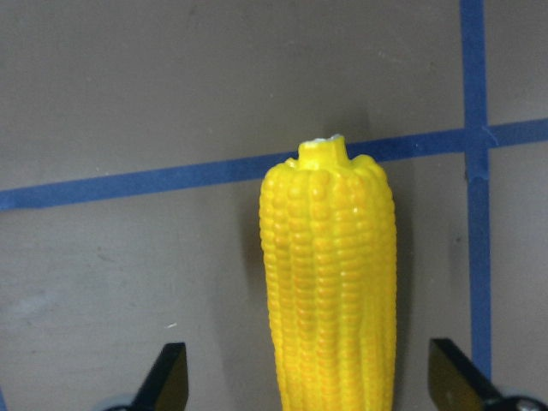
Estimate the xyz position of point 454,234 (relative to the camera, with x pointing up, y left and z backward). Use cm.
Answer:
(-1.3, -8.2, -18.2)

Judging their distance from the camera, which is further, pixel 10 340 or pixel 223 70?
pixel 10 340

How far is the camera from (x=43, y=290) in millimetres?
180

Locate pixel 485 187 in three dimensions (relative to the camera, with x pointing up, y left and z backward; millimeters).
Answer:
(8, -94, -178)

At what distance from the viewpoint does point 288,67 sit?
164 millimetres

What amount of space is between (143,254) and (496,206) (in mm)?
160

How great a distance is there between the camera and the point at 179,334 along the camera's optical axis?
18.7 cm

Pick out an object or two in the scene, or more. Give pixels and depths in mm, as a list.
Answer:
- corn [330,258]: 135 mm

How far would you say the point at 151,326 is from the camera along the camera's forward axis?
185 millimetres

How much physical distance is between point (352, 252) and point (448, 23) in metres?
0.105

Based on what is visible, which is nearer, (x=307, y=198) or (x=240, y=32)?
(x=307, y=198)

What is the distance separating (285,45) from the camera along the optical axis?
0.531 ft

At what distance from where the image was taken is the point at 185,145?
0.169m

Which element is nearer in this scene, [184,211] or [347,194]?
[347,194]

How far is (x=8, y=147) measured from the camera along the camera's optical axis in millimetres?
166

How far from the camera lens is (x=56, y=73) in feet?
0.526

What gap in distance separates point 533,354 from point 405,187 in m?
0.111

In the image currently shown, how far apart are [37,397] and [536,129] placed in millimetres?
262
